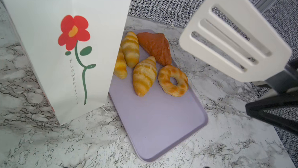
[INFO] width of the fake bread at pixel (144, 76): 0.069 m
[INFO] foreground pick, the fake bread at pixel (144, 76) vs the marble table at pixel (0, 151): the marble table
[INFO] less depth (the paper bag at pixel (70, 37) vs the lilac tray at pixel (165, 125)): the paper bag
